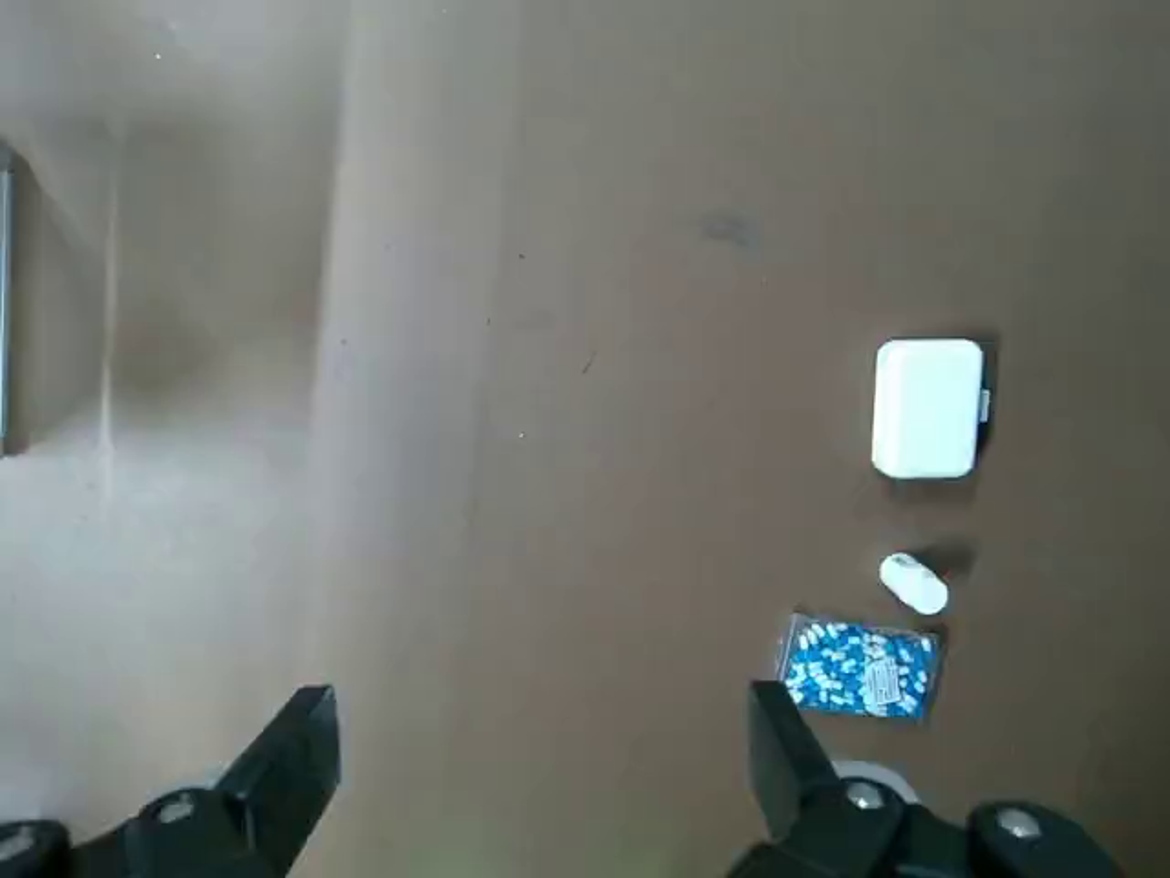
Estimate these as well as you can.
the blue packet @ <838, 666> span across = 7.9 cm
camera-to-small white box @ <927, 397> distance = 54.0 cm
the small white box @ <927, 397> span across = 8.3 cm
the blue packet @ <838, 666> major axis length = 14.0 cm
